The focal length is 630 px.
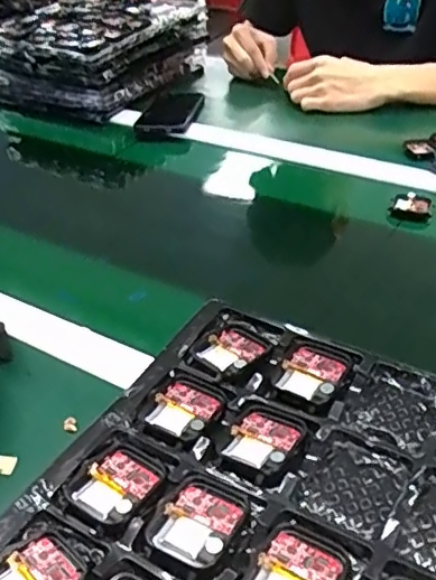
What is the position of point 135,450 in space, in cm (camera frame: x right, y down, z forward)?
(-4.3, 8.3, 31.8)

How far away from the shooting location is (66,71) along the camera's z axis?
957 millimetres

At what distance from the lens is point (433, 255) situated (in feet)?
1.979

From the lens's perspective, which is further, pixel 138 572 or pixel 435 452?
pixel 435 452

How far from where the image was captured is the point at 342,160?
85.8cm

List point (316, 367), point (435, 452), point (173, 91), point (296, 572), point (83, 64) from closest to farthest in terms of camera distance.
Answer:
point (296, 572), point (435, 452), point (316, 367), point (83, 64), point (173, 91)

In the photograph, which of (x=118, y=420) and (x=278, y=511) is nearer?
(x=278, y=511)

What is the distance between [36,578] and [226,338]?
176mm

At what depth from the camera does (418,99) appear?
951mm

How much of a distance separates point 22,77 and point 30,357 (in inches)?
25.18

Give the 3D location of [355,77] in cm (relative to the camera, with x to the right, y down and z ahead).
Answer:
(20.6, -31.7, 96.8)

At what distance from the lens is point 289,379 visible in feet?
1.175

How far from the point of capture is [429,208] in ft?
2.358

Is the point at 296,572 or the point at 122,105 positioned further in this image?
the point at 122,105

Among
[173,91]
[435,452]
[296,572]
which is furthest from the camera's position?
[173,91]

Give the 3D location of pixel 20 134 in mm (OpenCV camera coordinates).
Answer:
(-336, -263, 1086)

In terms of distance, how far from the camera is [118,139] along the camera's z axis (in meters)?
1.005

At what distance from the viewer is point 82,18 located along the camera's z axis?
105.4 centimetres

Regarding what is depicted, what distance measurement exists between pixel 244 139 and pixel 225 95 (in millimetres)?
292

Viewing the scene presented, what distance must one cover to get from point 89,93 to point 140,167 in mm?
136

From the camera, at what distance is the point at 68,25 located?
1.031m

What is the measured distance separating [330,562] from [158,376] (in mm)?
144

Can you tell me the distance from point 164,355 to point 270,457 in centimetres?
9.6
